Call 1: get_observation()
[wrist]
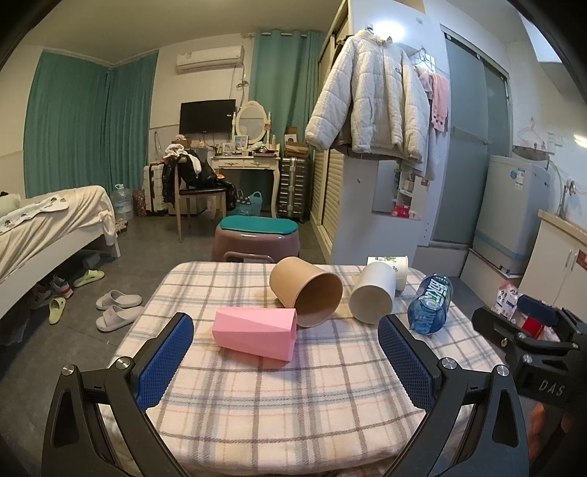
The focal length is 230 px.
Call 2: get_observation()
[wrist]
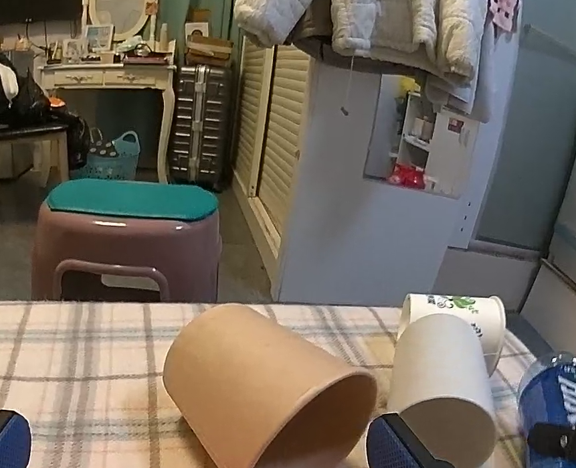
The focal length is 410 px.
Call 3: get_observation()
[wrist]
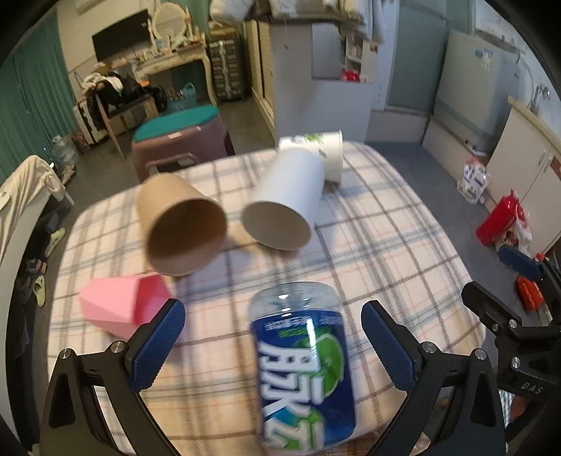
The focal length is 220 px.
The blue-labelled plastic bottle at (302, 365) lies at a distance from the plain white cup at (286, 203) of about 4.8 in.
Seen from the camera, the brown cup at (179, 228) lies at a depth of 9.9 in.
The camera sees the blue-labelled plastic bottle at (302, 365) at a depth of 4.2 in.
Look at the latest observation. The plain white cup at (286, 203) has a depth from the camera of 6.9 in.
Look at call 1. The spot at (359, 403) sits 7.9 in from the camera.
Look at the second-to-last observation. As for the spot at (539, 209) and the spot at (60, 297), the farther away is the spot at (539, 209).
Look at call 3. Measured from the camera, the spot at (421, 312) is 6.9 in away.
